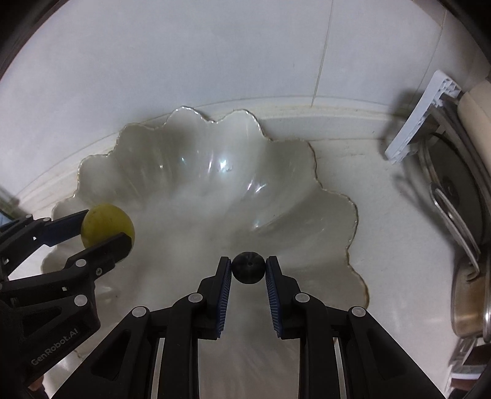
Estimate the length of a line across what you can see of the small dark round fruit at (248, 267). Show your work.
True span ≈ 2.2 cm
Edges: (248, 251), (248, 284)
Apparent span = 284 - 251 = 33 px
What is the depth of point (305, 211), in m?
0.141
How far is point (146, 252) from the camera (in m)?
0.167
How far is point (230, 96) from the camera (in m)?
0.172
